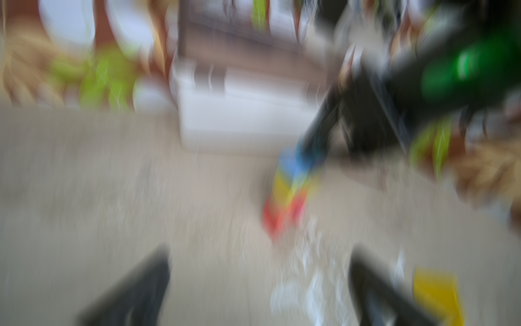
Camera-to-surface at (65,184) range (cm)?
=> 24.3
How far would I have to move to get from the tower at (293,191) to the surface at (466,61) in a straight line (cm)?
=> 16.5
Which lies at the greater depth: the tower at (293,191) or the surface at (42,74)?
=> surface at (42,74)
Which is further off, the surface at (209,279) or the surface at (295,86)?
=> surface at (295,86)
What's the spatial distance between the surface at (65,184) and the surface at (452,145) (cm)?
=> 92.9
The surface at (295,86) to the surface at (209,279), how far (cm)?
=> 33.1
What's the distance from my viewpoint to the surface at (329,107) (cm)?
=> 17.1
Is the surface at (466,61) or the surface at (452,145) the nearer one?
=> surface at (466,61)
